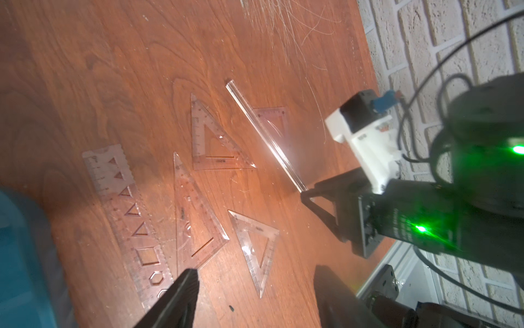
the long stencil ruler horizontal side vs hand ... left
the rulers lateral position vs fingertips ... left: 7.3 cm
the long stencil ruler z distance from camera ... 17.9 cm
